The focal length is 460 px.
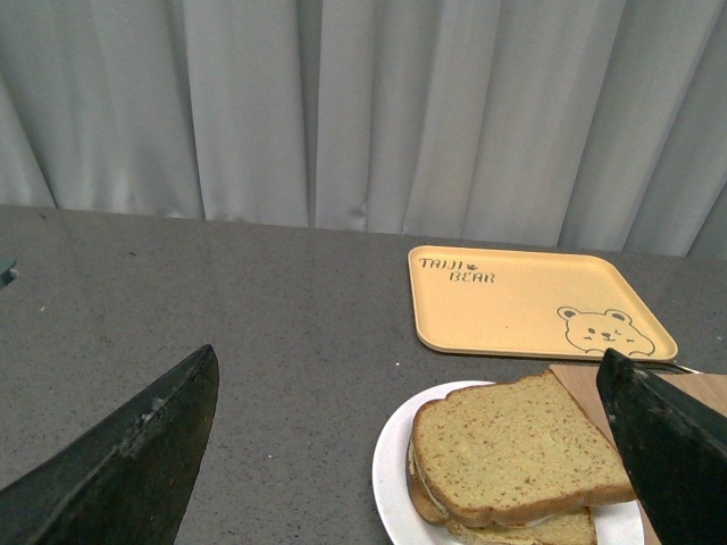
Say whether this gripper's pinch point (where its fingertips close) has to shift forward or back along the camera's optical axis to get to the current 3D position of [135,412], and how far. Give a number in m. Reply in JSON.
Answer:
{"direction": "back", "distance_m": 0.027}

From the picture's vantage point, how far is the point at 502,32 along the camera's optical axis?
0.578 metres

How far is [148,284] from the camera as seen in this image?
59.6 cm

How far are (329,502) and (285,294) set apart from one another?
292 millimetres

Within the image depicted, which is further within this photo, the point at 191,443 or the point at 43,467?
the point at 191,443

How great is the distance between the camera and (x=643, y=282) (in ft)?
2.207

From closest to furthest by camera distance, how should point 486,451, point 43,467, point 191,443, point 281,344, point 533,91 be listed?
point 43,467
point 191,443
point 486,451
point 281,344
point 533,91

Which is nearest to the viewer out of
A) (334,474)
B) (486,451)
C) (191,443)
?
(191,443)

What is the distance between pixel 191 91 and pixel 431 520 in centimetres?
61.1

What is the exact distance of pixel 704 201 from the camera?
695mm

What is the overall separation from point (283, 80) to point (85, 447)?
2.068 ft

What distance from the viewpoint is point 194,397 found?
85 millimetres

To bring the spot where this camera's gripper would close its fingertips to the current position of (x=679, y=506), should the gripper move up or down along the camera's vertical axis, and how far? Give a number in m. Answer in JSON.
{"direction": "down", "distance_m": 0.020}

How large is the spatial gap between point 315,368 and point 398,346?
100 mm

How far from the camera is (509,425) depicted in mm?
347

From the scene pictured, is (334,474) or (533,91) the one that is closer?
(334,474)

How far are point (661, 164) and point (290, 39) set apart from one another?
575 mm

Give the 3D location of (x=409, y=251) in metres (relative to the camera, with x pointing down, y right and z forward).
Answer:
(-0.043, 0.073, 0.713)

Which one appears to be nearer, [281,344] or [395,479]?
[395,479]

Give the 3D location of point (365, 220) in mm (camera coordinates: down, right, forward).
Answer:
(-95, 4, 742)

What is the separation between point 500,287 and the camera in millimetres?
634

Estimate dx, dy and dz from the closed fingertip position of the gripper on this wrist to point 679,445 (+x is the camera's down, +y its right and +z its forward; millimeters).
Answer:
(10, 43, -26)

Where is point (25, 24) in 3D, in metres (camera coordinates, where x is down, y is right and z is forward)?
(-0.344, -0.455, 0.608)

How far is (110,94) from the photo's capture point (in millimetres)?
634

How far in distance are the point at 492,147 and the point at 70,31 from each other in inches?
23.76

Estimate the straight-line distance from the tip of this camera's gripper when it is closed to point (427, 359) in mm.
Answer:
413

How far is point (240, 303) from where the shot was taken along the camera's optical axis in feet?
1.872
